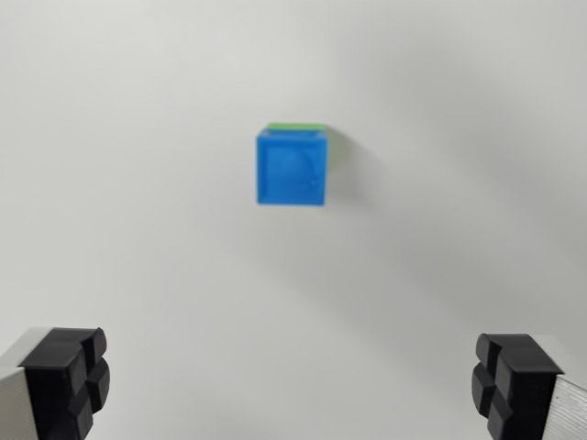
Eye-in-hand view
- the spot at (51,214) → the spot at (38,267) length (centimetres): 6.1
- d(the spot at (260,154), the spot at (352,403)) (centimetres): 33.4
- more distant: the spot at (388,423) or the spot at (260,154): spot at (388,423)
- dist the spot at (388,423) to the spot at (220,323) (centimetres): 23.1
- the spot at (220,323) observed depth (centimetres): 51.2
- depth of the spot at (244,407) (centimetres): 54.2
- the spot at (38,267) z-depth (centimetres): 49.3
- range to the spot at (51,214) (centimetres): 47.7
